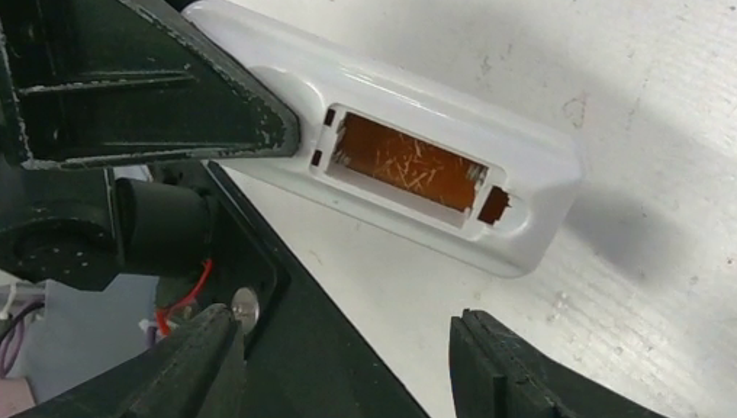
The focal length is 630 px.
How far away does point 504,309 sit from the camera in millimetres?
263

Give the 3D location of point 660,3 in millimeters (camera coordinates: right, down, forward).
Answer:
(107, -75, 235)

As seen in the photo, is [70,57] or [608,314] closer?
[70,57]

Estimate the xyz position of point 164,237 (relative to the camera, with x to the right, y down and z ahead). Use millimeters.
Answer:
(-129, 18, 397)

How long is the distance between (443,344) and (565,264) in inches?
2.73

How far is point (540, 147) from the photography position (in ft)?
0.597

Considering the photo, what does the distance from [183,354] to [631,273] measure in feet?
0.575

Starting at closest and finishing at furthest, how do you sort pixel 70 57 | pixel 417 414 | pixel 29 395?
pixel 70 57 → pixel 417 414 → pixel 29 395

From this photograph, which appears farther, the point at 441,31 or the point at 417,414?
the point at 441,31

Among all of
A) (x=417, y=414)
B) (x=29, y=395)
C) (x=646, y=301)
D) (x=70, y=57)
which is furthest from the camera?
(x=29, y=395)

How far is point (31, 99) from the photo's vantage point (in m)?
0.180

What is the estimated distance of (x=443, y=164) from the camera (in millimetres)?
194

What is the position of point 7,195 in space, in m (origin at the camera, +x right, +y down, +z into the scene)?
(-0.193, -0.007, 0.333)

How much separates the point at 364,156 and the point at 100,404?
12.7 cm

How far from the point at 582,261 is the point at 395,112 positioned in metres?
0.106

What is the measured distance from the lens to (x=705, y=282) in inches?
8.22

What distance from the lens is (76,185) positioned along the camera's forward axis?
345 mm

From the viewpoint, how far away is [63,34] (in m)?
0.182

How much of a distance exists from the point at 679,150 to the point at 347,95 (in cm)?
12.1

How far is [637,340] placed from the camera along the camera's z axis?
0.222m

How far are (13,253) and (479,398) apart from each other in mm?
307

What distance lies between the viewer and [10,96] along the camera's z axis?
177 mm

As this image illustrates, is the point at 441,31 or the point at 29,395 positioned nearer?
the point at 441,31
